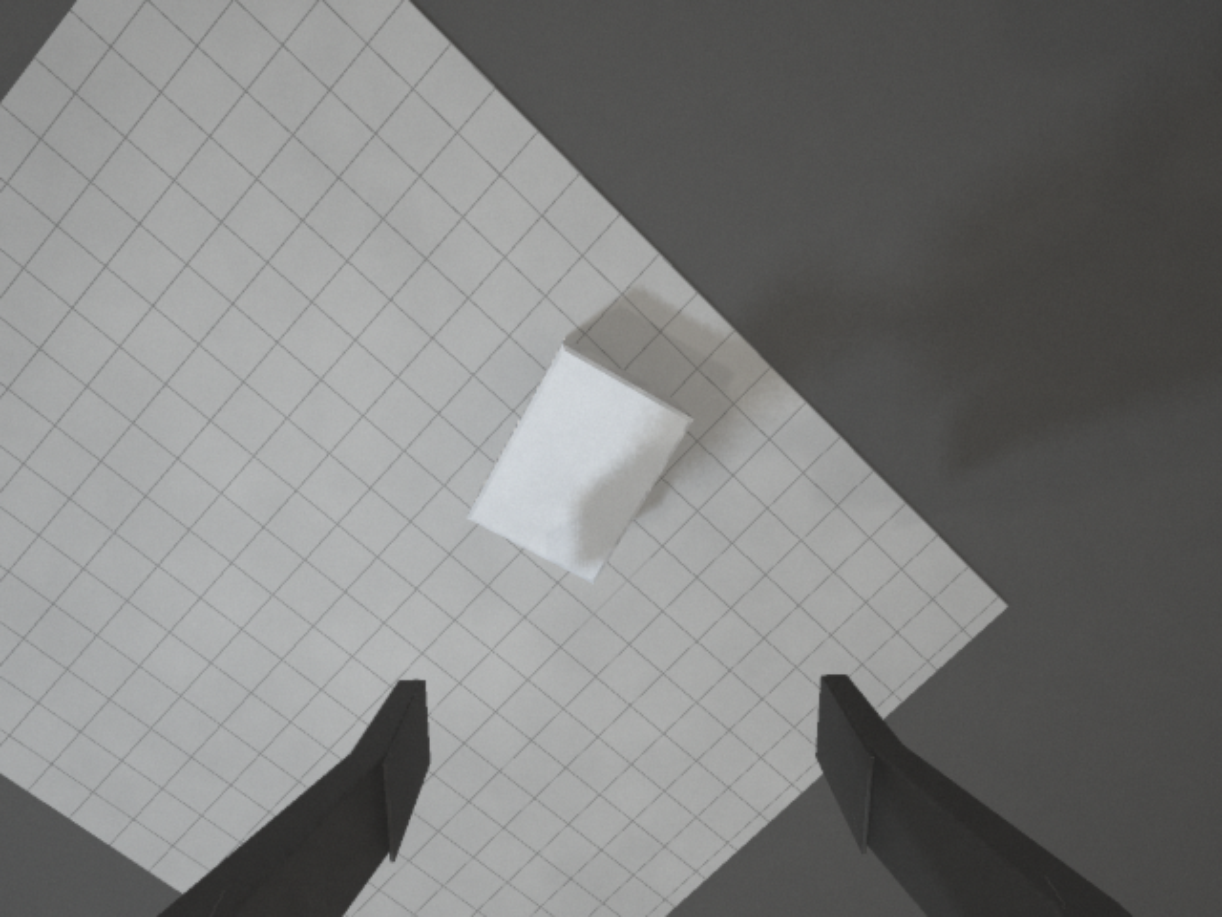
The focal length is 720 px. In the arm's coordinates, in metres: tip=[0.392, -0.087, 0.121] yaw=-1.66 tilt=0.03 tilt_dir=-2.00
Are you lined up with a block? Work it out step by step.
Block: pixel (579, 461)
Where the gripper would land: (605, 556)
Gap right in the image: about -0.009 m
Gap up in the image: about 0.046 m
Image right, in the arm's axes = (cos(yaw), sin(yaw)) = (cos(-1.66), sin(-1.66)) = (-0.089, -0.996)
Image up, in the arm's axes = (-sin(yaw), cos(yaw)) = (0.996, -0.089)
Move = gap right * image right + gap up * image up = -0.009 * (-0.089, -0.996) + 0.046 * (0.996, -0.089) = (0.047, 0.005) m
Target = tip + move = (0.392, -0.087) + (0.047, 0.005) = (0.439, -0.082) m
Distance to move = sqrt(0.047^2 + 0.005^2) = 0.047 m
Lined up (within 0.02 m)? 0.047 >= 0.02, so no
